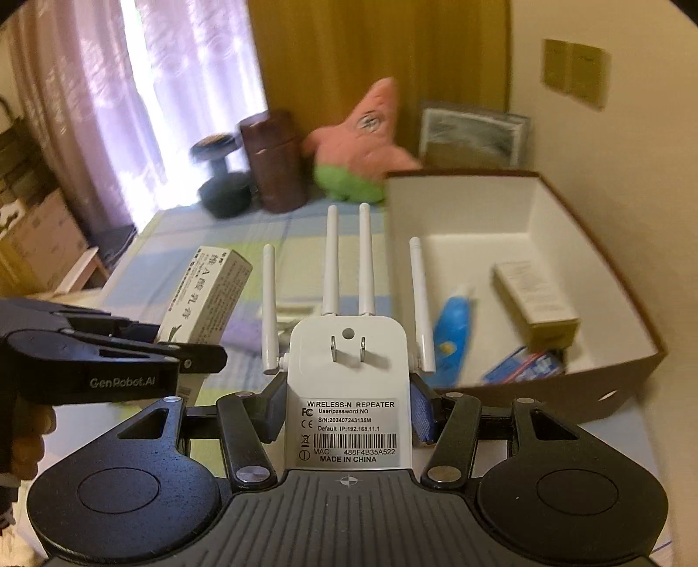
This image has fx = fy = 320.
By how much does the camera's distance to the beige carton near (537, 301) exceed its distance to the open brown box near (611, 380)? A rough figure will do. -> 0.11 m
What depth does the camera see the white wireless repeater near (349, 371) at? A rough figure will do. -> 0.13 m
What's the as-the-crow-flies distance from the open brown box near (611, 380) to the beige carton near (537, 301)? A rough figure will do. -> 0.13 m
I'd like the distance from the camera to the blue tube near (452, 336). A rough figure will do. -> 0.36 m
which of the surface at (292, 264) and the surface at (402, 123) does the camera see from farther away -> the surface at (402, 123)
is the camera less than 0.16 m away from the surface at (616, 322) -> no
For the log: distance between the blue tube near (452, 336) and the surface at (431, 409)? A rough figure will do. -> 0.27 m
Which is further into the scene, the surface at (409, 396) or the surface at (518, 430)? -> the surface at (409, 396)
